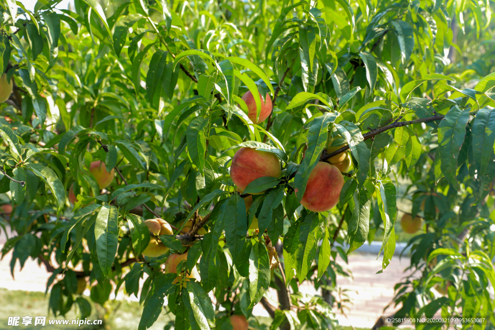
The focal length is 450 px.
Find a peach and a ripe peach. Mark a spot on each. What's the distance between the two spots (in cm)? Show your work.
Peach: pixel (253, 166), depth ≈ 66.8 cm
Ripe peach: pixel (323, 188), depth ≈ 64.6 cm
Gap in the image plane ≈ 10.4 cm
Depth gap = 66.8 - 64.6 = 2.2 cm
Straight-line distance = sqrt(gap in the image plane^2 + depth gap^2) = sqrt(10.4^2 + 2.2^2) = 10.6 cm
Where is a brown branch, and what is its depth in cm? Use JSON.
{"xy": [383, 130], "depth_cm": 62.0}
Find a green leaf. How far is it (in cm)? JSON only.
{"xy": [388, 221], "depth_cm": 60.9}
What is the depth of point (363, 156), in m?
0.553
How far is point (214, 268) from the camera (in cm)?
76.7
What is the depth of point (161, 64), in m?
0.927
